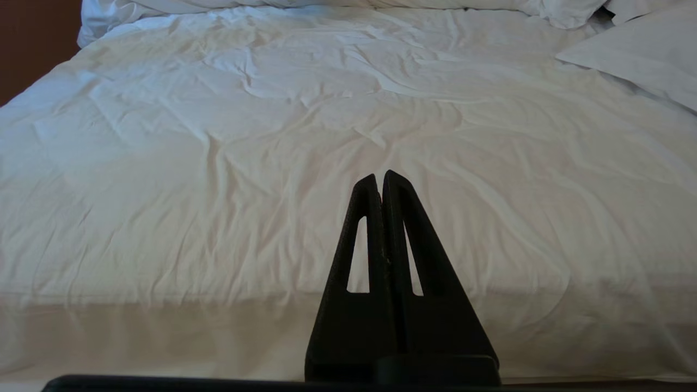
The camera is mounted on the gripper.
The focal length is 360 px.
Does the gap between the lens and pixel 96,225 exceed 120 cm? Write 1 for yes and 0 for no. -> 0
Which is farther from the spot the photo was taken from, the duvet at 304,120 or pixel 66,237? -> the duvet at 304,120
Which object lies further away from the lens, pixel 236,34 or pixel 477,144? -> pixel 236,34
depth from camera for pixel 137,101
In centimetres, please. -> approximately 72.7 cm
